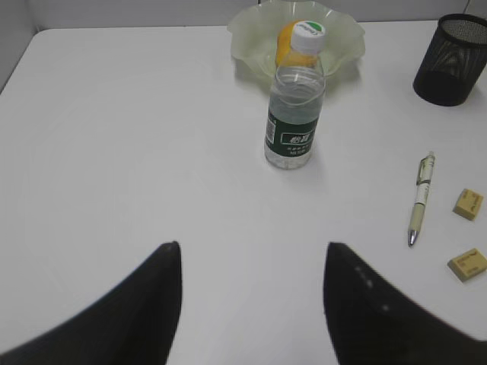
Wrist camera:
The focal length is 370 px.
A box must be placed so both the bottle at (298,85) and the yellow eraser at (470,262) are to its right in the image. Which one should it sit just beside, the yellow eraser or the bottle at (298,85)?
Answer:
the bottle
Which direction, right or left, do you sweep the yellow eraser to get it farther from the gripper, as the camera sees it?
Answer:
right
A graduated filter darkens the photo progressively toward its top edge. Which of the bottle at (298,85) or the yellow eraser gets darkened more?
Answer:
the bottle
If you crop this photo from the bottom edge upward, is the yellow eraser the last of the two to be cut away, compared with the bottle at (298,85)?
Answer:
no
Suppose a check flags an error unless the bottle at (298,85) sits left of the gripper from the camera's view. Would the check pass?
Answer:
no
